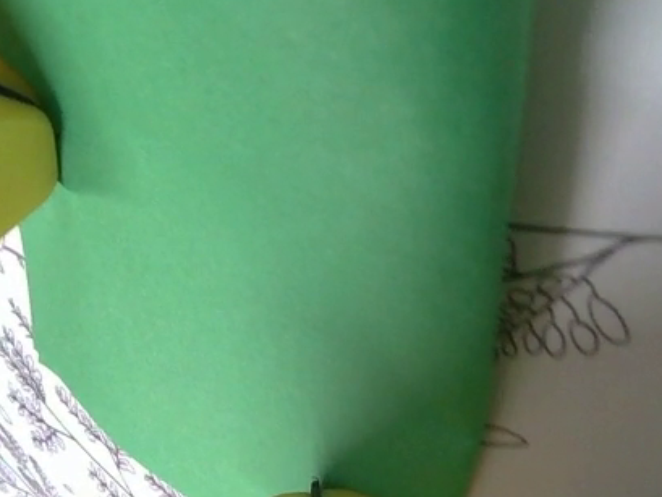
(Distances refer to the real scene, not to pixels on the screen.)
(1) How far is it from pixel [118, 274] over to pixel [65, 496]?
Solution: approx 8.2 centimetres
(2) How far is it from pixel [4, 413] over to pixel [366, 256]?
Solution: approx 13.8 centimetres
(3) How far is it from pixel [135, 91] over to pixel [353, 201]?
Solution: approx 3.8 centimetres
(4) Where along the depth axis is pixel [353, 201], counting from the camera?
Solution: Roughly 6.8 centimetres from the viewpoint.
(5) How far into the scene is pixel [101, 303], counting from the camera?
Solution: That's 11.3 centimetres.
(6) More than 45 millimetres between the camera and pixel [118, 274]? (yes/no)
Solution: Yes
